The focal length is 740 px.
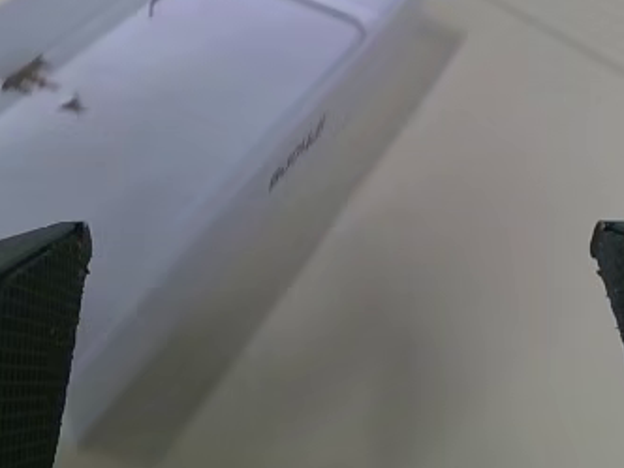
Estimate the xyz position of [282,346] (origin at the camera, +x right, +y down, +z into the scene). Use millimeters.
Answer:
(-7, 28, 187)

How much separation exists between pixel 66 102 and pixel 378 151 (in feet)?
0.33

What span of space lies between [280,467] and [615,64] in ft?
0.67

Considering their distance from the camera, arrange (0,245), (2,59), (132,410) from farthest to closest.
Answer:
1. (2,59)
2. (132,410)
3. (0,245)

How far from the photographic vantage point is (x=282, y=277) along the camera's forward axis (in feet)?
0.66

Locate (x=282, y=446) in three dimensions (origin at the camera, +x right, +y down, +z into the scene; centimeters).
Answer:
(-0.7, 4.8, 17.1)

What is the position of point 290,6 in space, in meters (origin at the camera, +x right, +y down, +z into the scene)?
(-0.008, -0.088, 0.285)

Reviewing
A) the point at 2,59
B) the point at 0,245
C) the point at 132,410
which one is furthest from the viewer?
the point at 2,59

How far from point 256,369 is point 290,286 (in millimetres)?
27

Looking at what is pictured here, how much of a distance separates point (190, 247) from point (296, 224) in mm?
41

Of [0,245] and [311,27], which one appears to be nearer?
[0,245]

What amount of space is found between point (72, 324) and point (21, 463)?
0.076ft

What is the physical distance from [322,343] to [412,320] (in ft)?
0.08

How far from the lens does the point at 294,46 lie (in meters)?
0.27

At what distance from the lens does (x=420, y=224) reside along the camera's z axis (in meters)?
0.22

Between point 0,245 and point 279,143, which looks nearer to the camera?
point 0,245

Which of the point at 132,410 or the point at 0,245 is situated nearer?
the point at 0,245

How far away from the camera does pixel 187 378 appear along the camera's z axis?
179 millimetres

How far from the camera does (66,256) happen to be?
0.09 m

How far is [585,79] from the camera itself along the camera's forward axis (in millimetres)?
274

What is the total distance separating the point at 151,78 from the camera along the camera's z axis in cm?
24.8

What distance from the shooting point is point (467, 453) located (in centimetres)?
17.2

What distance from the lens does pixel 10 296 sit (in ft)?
0.24
